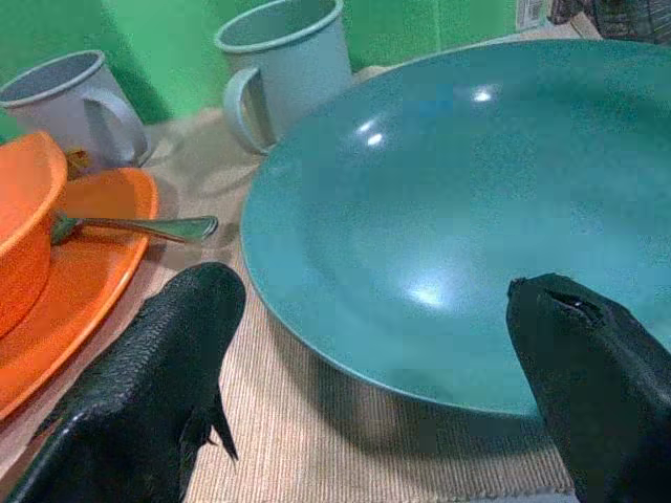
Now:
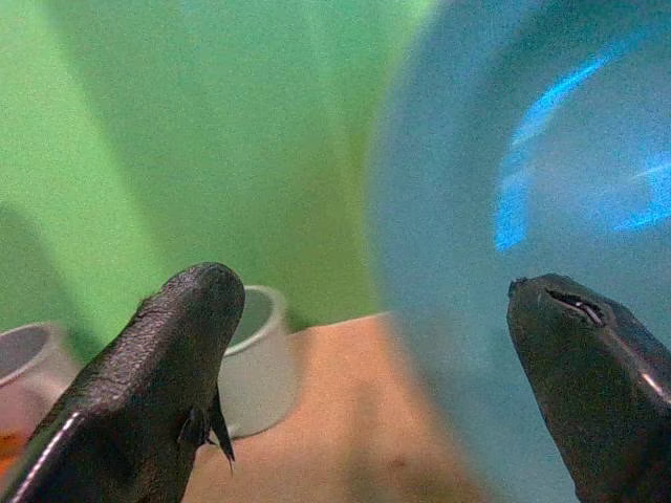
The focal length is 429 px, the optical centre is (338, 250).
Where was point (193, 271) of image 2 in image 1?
on the gripper
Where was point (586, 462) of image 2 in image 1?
on the gripper
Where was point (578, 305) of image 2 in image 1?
on the gripper
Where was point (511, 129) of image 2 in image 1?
out of view
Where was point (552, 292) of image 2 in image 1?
on the gripper
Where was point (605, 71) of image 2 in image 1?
out of view
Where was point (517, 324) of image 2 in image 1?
on the gripper
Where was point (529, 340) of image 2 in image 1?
on the gripper
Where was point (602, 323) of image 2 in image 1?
on the gripper
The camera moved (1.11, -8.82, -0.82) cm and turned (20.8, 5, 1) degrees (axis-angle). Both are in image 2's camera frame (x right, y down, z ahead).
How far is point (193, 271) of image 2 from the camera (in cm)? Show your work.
Same point in image 1: it moves with the camera, so can't triangulate
Estimated depth ≈ 9.2 cm
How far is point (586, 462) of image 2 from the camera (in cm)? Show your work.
Same point in image 1: it moves with the camera, so can't triangulate
Estimated depth ≈ 7.1 cm
